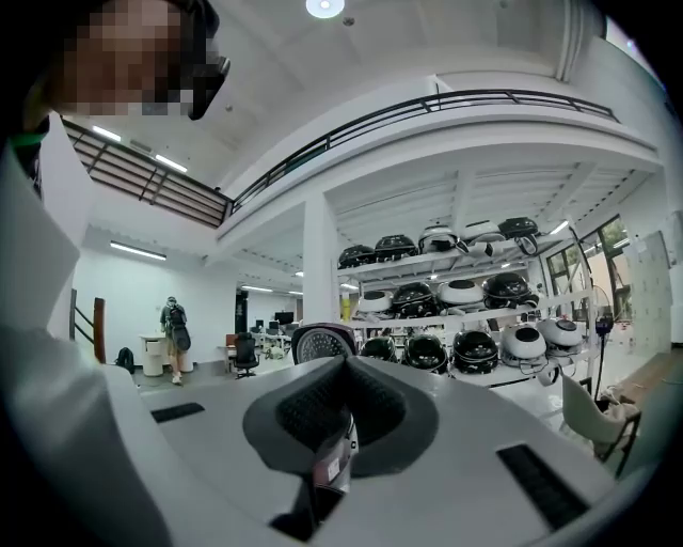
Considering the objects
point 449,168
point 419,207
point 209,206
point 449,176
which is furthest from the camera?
point 209,206

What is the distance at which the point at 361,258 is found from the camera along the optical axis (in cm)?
128.3

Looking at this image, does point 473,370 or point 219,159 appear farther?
point 219,159

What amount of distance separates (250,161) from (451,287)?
15.965 feet

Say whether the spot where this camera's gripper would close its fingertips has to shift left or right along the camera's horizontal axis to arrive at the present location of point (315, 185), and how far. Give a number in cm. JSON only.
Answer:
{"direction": "left", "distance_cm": 29.5}

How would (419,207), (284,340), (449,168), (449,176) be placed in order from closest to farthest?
1. (449,168)
2. (449,176)
3. (419,207)
4. (284,340)

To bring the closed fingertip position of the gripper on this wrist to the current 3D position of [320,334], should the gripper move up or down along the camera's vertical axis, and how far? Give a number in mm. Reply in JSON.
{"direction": "down", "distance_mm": 154}

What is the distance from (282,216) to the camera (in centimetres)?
179.1

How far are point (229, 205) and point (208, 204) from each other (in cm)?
49.7

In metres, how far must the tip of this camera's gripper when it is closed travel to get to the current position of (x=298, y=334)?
0.543

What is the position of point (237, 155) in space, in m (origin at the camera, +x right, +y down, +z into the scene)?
(-2.862, -3.287, 3.225)

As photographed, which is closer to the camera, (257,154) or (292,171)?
(292,171)

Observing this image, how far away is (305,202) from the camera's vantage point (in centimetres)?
154.2

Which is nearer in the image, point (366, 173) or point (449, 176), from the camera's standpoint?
point (366, 173)

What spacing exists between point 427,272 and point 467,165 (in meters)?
1.139

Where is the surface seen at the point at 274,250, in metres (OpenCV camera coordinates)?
(-1.523, -0.610, 3.332)

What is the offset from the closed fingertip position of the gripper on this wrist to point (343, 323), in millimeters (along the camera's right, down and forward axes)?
(-6, 300, 1146)

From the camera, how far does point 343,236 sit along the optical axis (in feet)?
9.612

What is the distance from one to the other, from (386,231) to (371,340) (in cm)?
204.6

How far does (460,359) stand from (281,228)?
238.6cm

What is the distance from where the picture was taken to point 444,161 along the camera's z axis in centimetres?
106.8

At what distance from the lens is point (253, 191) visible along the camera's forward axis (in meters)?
2.618

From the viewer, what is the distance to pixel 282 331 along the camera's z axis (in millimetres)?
5518

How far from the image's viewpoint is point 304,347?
59.4cm

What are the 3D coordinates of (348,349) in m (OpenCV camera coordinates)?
(0.013, 0.246, 0.530)

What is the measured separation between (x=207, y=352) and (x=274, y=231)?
3612 mm

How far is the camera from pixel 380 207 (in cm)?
213.7
